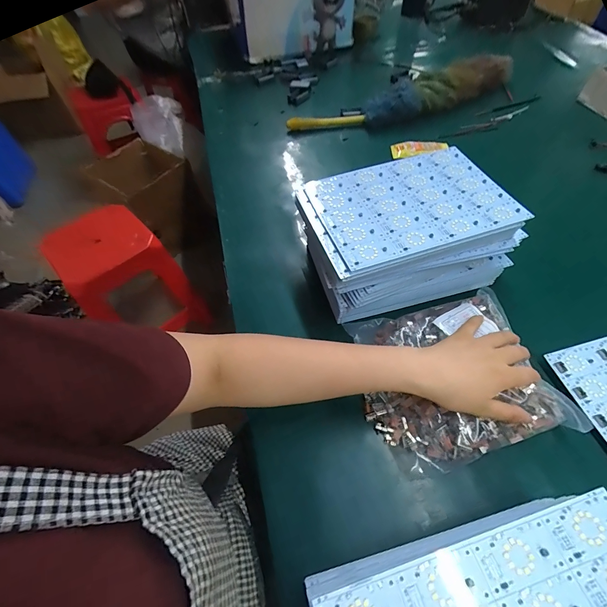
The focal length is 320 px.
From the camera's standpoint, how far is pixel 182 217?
1337mm

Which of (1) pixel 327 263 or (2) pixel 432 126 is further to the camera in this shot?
(2) pixel 432 126

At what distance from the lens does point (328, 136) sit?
71.4cm

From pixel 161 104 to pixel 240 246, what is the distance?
1.13m

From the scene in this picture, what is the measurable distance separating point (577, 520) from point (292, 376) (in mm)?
249

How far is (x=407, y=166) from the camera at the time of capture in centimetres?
44.7

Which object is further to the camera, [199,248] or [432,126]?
[199,248]

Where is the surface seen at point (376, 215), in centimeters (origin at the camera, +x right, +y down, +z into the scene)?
(9.1, -10.8, 39.7)

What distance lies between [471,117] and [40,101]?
7.666 ft

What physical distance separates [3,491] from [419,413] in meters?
0.34

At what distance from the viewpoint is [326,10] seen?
84.4 cm

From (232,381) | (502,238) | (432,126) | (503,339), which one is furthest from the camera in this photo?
(432,126)

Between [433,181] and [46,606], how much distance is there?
50.2cm

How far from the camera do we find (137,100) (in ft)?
4.35

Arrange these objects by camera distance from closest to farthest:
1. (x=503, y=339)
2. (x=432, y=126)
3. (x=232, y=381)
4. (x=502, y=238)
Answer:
(x=232, y=381) → (x=503, y=339) → (x=502, y=238) → (x=432, y=126)

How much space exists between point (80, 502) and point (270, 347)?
184mm

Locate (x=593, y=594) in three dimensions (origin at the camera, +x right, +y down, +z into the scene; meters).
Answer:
(0.198, 0.198, 0.219)

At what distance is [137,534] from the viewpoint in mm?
178

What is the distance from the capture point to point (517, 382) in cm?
33.2

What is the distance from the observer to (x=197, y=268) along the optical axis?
1.50 m

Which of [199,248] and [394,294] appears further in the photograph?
[199,248]

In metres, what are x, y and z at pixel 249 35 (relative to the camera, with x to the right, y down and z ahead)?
(-0.149, -0.739, 0.886)

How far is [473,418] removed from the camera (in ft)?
1.09
